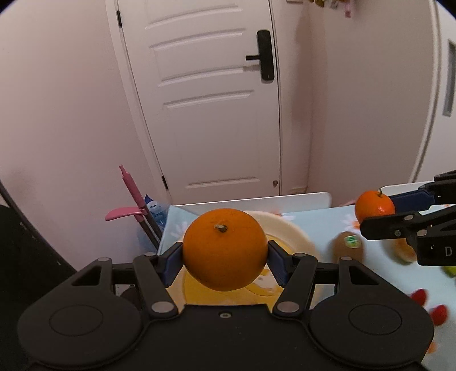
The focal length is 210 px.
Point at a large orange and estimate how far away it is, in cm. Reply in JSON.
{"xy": [225, 244], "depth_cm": 12.6}
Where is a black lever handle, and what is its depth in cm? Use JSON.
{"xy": [263, 35], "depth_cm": 80.0}
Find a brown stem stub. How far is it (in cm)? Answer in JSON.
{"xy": [221, 227], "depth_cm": 12.9}
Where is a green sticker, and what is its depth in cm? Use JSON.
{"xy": [352, 241], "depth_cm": 24.8}
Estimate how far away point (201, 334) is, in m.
0.049
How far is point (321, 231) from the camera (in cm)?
31.2
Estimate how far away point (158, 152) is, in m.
1.244
